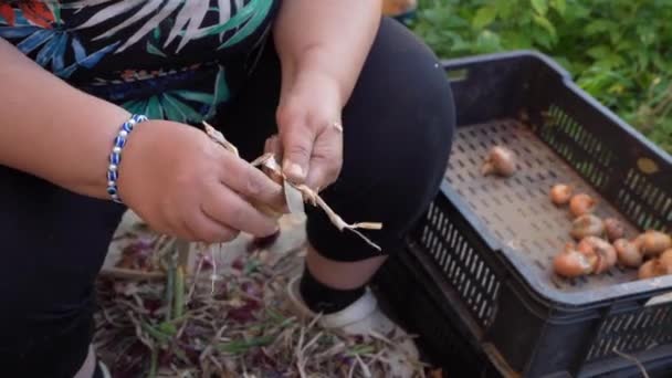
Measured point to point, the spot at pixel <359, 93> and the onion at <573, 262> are 0.34 meters apart.
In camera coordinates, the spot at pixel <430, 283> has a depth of 1.29 meters.
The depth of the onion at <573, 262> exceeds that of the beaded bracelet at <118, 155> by 0.40 meters.
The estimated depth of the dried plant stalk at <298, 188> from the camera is 0.89 meters.
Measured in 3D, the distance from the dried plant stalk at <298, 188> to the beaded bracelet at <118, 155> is 0.14 meters.
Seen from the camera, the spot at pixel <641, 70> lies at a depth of 1.70 meters.
